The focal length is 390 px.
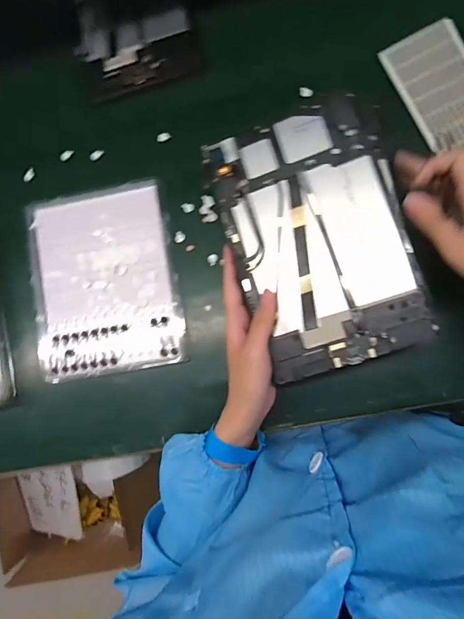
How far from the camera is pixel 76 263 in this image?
0.455m

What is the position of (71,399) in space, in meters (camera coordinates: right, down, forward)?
(-0.198, 0.111, 0.478)

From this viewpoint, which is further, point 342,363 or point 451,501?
point 342,363

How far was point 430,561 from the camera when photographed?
0.211 metres

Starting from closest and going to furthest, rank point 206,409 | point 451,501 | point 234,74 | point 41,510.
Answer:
1. point 451,501
2. point 206,409
3. point 234,74
4. point 41,510

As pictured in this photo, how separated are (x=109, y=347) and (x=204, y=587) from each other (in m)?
0.258

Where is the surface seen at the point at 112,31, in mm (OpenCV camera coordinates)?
(-151, -350, 489)

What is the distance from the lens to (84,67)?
18.88 inches

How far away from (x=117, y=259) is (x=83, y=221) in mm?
63

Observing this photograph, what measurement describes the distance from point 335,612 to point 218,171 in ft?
1.132

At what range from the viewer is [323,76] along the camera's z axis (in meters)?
0.594

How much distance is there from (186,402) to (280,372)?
0.456ft

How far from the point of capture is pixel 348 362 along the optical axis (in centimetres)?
34.9

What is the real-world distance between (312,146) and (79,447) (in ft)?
1.371

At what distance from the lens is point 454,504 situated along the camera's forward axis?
0.246 meters

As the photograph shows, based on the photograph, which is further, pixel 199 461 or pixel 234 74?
pixel 234 74

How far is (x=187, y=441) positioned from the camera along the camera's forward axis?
0.401 m

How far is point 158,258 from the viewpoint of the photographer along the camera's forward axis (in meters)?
0.444

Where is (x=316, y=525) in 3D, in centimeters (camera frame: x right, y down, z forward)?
(5.8, 14.9, 26.8)

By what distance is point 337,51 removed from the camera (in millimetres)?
575

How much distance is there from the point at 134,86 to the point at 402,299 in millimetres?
399

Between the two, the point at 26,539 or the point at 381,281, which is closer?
the point at 381,281

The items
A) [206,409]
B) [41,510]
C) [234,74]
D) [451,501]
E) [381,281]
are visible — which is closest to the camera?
[451,501]
